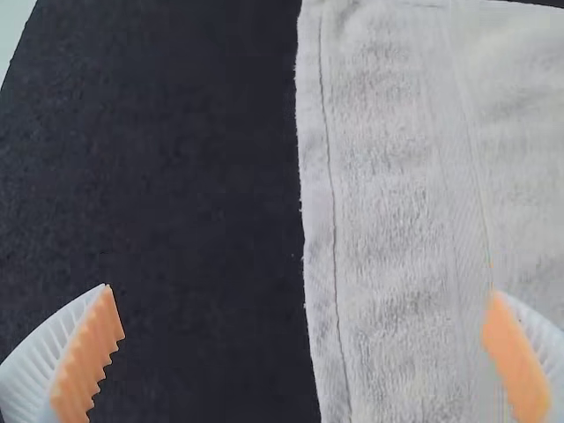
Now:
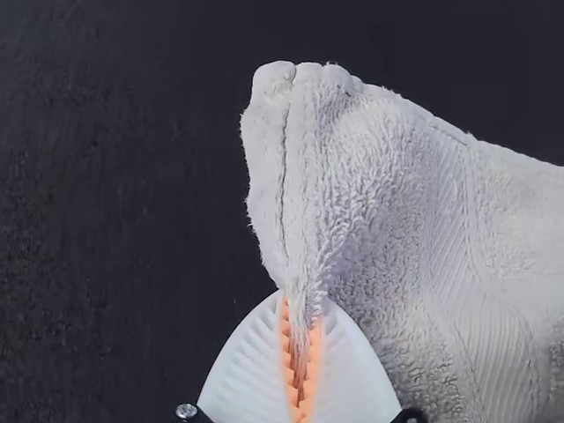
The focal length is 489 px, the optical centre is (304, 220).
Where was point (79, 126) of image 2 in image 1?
[162, 142]
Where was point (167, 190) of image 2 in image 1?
[239, 197]
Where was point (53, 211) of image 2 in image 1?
[141, 213]
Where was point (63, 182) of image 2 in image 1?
[149, 189]
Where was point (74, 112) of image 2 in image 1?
[157, 130]
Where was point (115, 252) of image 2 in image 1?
[195, 246]
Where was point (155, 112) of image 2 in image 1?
[228, 131]
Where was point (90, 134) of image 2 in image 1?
[172, 149]
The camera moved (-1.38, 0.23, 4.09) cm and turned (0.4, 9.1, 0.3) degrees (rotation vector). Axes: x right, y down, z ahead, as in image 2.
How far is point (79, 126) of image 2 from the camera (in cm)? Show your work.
Same point in image 1: (162, 142)
Lens distortion: too large to triangulate
Estimated depth ≈ 18.3 cm
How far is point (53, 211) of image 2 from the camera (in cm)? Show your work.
Same point in image 1: (141, 213)
Lens distortion: too large to triangulate
Estimated depth ≈ 16.9 cm
